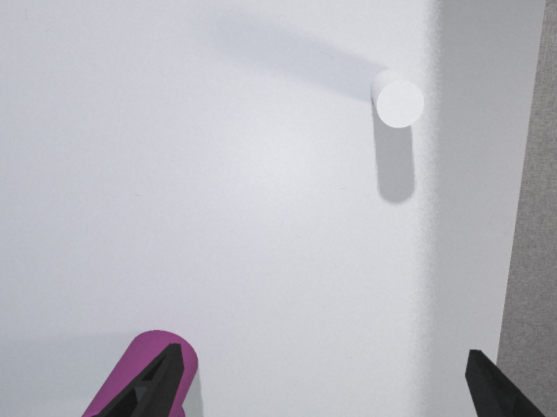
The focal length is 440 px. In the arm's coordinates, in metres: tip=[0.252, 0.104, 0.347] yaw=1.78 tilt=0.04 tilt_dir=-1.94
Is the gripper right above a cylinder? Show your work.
Cylinder: pixel (396, 99)
Where the gripper would land: (336, 157)
Error right in the picture: about 0.039 m
Error up in the picture: about 0.061 m
Picture right, in the arm's axes = (cos(yaw), sin(yaw)) = (cos(1.78), sin(1.78)) = (-0.208, 0.978)
Picture up, in the arm's axes = (-sin(yaw), cos(yaw)) = (-0.978, -0.208)
Move = error right * picture right + error up * picture up = 0.039 * (-0.208, 0.978) + 0.061 * (-0.978, -0.208) = (-0.068, 0.025) m
Target = tip + move = (0.252, 0.104) + (-0.068, 0.025) = (0.184, 0.129) m
Distance to move = sqrt((-0.068)^2 + 0.025^2) = 0.072 m
Lined up (within 0.02 m)? 0.072 >= 0.02, so no
